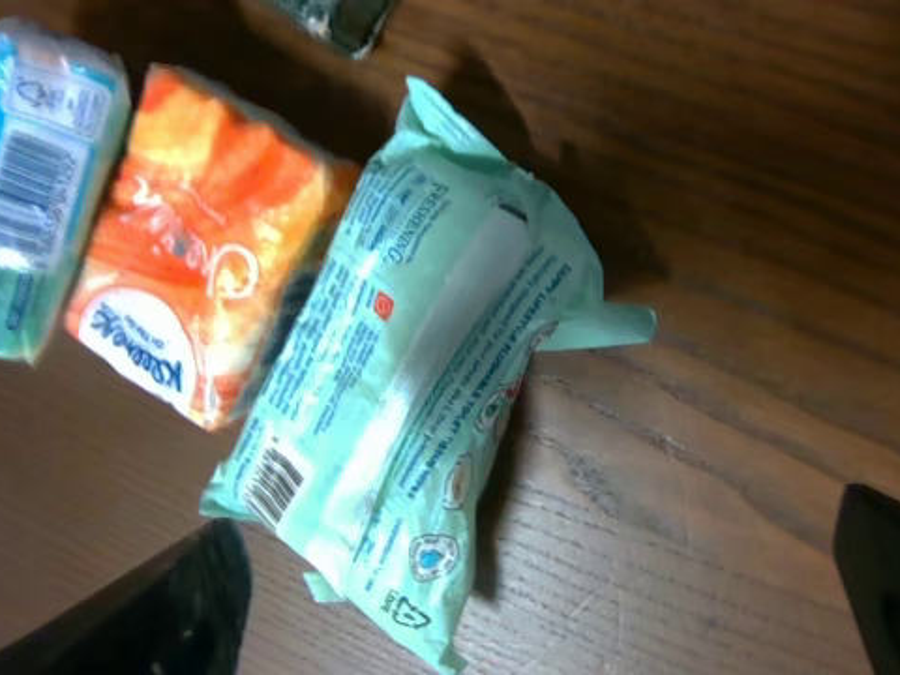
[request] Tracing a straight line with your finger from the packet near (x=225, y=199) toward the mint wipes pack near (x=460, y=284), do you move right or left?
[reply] right
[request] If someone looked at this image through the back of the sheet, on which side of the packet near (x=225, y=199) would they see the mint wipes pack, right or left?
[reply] left
